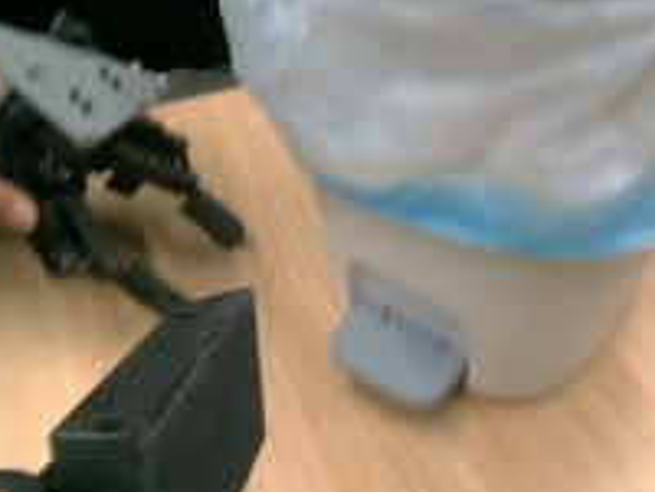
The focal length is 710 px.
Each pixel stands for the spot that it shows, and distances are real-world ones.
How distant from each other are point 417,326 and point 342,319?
0.205ft

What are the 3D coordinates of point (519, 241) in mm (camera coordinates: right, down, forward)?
(69, -2, 250)

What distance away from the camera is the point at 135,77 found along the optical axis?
0.389m

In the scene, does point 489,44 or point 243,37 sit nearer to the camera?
point 489,44

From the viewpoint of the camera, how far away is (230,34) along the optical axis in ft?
0.938

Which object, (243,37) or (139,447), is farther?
(243,37)

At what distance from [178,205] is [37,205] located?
11.0cm

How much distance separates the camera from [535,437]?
0.353m

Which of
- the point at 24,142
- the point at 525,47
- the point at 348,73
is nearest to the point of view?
the point at 525,47

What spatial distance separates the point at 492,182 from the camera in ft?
0.803

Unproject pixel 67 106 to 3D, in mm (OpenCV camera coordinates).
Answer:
(-121, -66, 367)

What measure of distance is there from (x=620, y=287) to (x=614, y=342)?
68mm

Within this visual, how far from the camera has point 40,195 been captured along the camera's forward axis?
0.399m

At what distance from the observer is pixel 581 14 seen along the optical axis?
0.626ft

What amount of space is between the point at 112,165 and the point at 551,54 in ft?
0.936

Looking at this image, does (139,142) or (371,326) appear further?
(139,142)

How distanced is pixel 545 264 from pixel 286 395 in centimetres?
16.8

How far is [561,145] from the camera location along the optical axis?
0.727 feet

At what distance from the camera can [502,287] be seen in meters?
0.296

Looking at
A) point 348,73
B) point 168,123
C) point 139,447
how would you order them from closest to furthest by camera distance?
point 139,447 → point 348,73 → point 168,123

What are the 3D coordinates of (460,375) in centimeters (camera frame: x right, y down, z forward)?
(6.7, 6.5, 35.2)

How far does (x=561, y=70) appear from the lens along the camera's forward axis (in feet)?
0.674

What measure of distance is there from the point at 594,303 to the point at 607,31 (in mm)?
166
